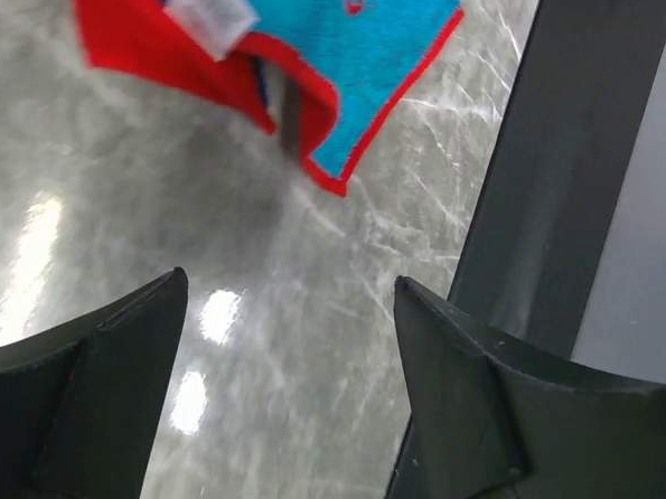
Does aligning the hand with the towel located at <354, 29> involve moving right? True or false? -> True
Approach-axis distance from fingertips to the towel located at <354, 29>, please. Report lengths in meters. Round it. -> 0.13 m
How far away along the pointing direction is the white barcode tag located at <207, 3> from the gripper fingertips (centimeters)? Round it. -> 9 cm
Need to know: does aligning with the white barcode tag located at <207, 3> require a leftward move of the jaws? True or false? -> True
